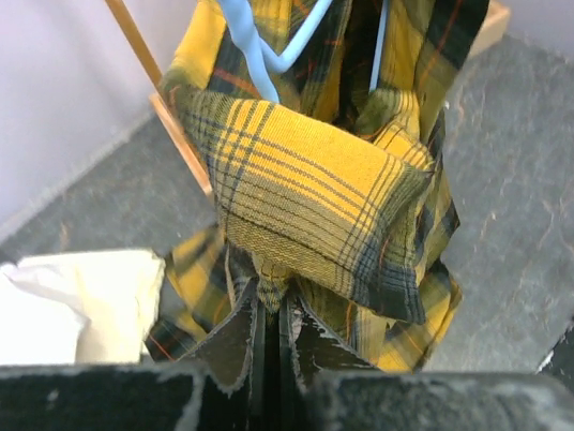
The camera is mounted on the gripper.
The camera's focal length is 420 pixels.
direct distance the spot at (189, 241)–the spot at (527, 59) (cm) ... 62.5
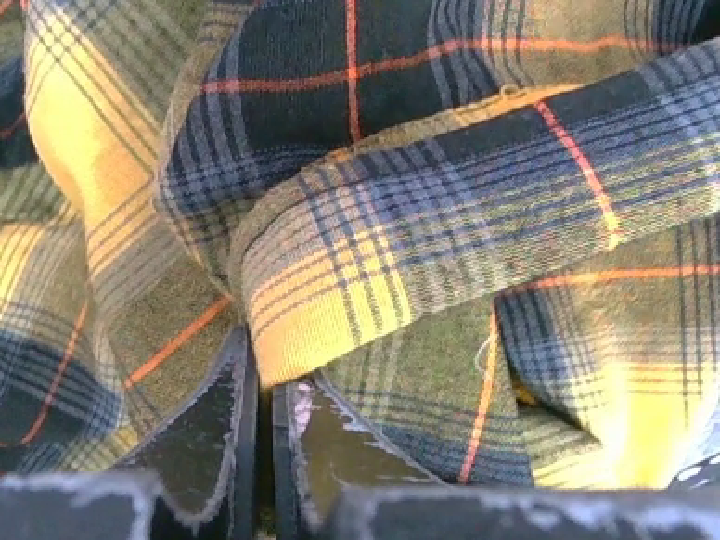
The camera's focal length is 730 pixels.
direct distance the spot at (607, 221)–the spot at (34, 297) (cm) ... 18.2
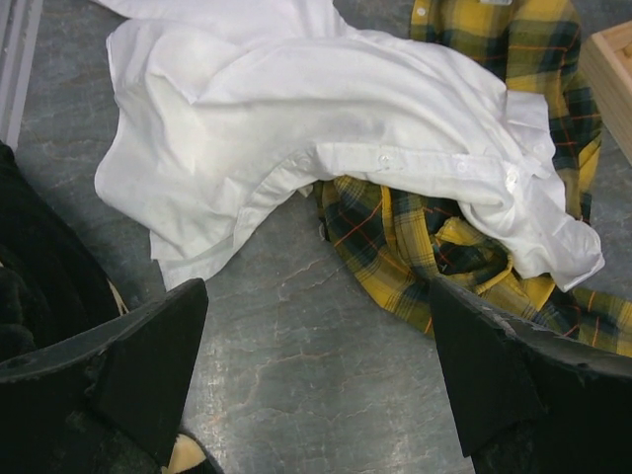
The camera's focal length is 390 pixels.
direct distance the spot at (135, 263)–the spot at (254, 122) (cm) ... 19.8
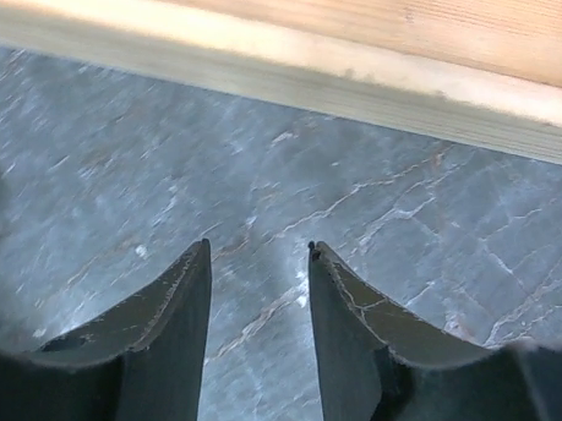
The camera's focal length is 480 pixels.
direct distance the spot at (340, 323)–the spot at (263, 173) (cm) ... 14.4
